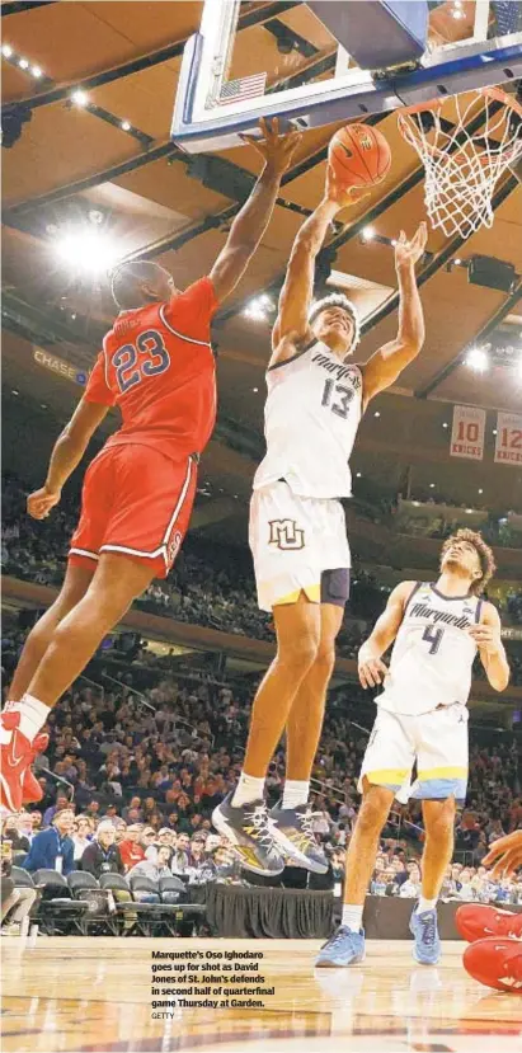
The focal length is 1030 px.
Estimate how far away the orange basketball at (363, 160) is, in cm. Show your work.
Endpoints: (359, 123), (359, 188)
Actual size ≈ 26.0 cm
Apparent size = 188 − 123 = 65 px
Depth = focal length × actual size ÷ apparent size = 1030 × 26.0 ÷ 65 = 412.0 cm
